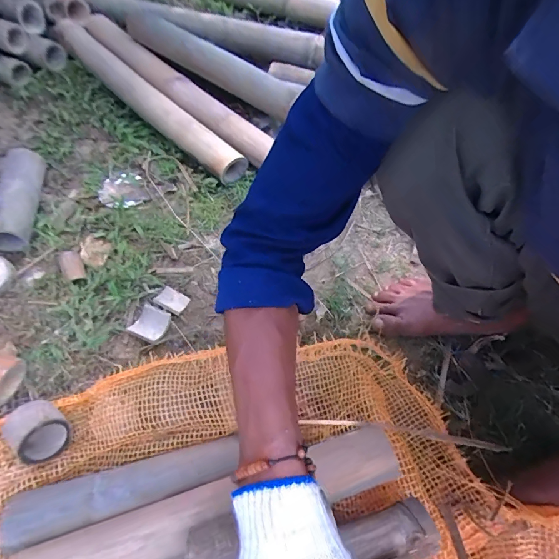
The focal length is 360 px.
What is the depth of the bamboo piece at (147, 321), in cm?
54.6
